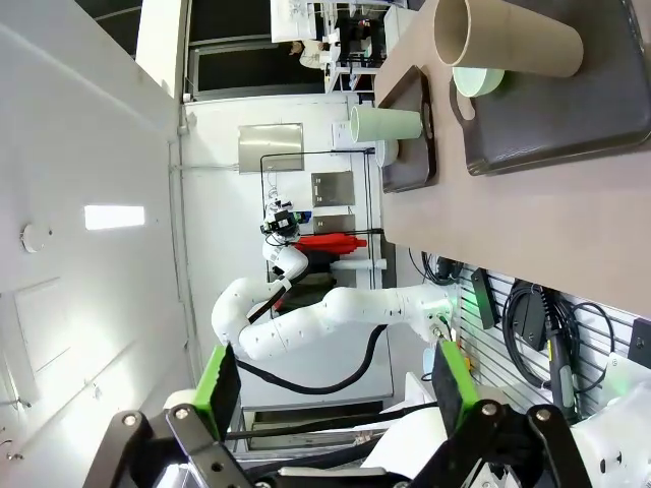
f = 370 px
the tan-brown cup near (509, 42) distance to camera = 0.9 ft.
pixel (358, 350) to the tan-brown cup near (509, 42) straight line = 14.6 ft.
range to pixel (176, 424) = 0.3 ft.
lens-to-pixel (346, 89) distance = 11.5 ft.
